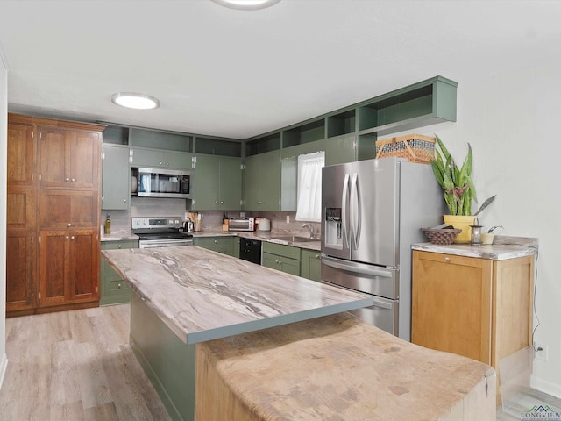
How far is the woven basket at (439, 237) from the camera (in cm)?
288.7
